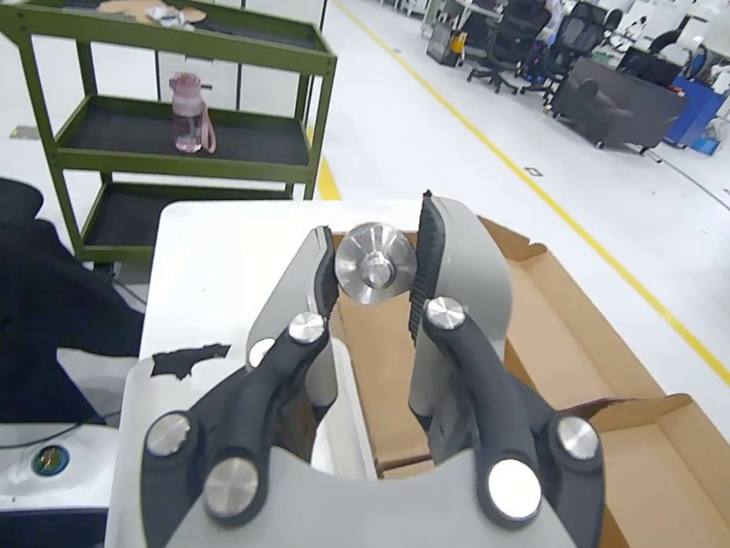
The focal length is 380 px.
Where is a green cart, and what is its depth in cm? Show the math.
Location: (109, 135)
Edges: (40, 138), (319, 32)
Apparent size = √((319 - 40)² + (138 - 32)²) = 298 px
Real size ≈ 73.0 cm
Distance = focal length × real size / apparent size = 380 × 73.0 / 298 = 93.1 cm
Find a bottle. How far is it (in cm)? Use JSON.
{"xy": [186, 100], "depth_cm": 98.8}
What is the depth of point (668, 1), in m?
2.814
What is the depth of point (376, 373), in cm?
47.6
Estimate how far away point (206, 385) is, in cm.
37.5
